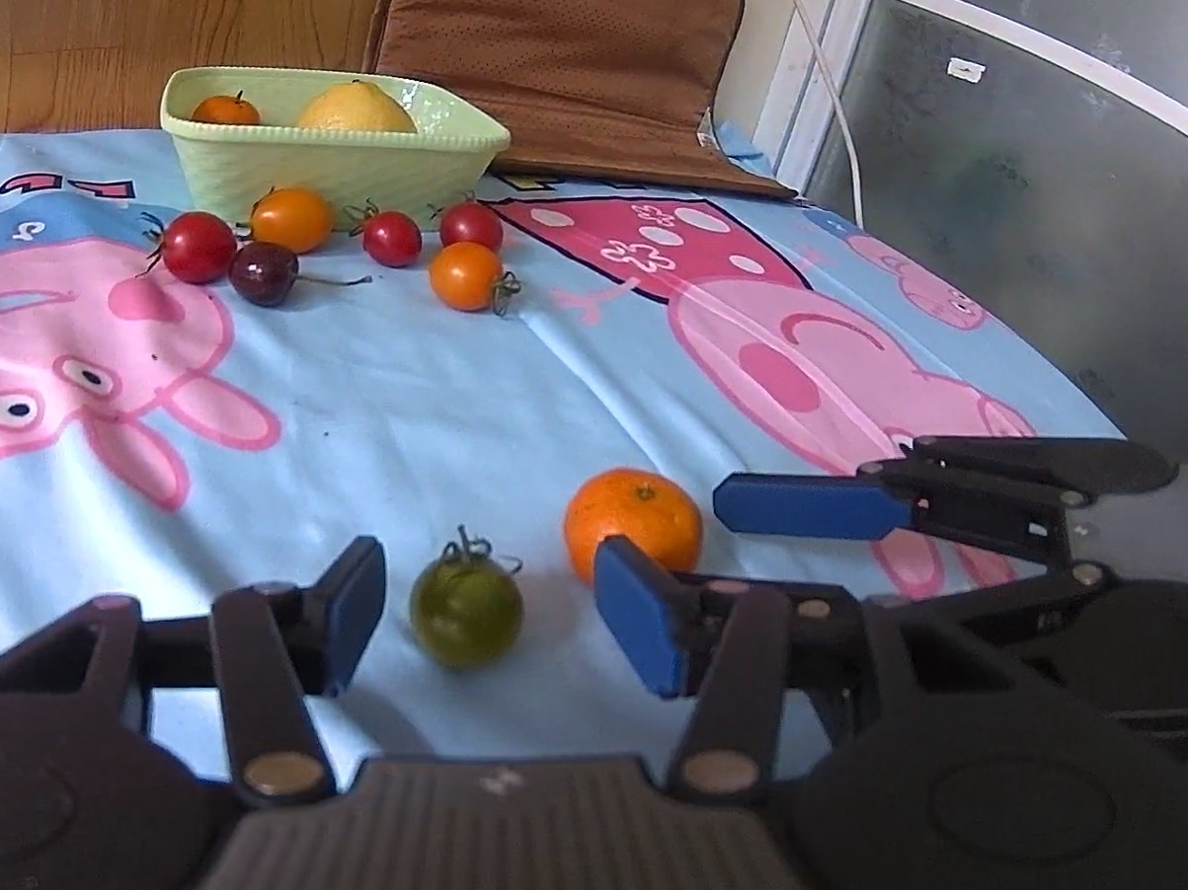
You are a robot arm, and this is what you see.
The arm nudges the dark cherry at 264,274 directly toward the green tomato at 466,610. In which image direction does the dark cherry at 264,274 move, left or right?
right
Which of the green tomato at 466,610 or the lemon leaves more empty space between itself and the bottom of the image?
the lemon
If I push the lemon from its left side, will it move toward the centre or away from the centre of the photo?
toward the centre
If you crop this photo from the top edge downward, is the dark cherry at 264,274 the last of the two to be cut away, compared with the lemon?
yes
